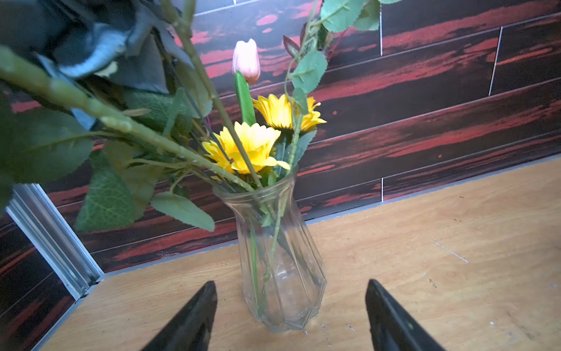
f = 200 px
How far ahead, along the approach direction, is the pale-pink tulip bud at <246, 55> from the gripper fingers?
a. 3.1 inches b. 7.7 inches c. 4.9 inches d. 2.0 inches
b. 7.7 inches
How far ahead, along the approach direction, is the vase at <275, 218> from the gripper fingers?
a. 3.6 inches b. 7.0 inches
a. 3.6 inches
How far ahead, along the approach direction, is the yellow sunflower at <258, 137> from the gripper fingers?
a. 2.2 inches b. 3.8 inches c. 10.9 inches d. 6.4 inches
b. 3.8 inches
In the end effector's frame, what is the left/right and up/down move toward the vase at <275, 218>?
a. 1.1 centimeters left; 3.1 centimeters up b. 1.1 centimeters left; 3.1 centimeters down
b. 1.1 centimeters left; 3.1 centimeters down
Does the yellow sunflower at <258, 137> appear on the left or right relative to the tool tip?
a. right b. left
b. left
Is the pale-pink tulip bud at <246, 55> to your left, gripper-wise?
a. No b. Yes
b. Yes
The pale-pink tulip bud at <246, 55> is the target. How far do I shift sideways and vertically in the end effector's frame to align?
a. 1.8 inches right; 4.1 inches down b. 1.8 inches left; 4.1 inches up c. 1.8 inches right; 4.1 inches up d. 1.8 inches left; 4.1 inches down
b. 1.8 inches left; 4.1 inches up
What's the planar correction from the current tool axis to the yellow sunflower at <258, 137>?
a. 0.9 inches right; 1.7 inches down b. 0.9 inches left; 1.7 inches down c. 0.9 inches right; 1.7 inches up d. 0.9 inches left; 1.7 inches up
d. 0.9 inches left; 1.7 inches up
